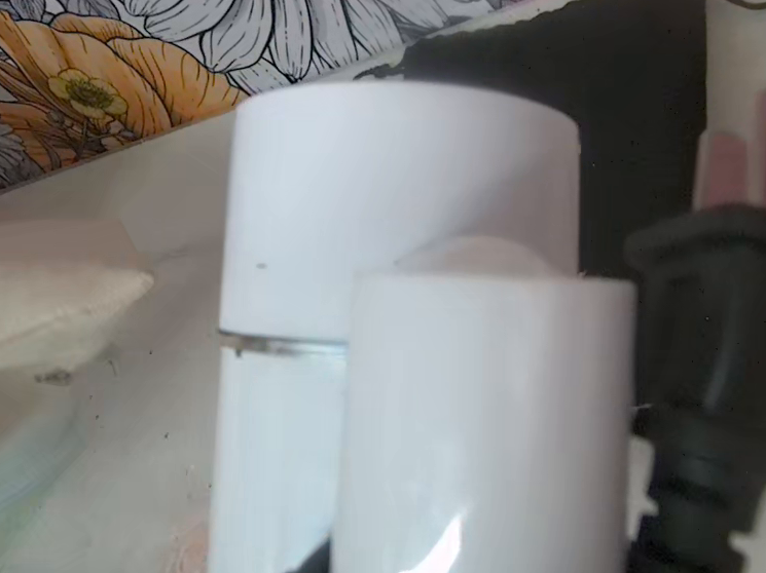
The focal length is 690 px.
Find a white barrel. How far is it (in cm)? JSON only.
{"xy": [478, 530], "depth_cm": 6.7}
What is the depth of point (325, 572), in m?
0.083
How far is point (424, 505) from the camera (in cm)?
6.8
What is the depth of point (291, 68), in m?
0.570
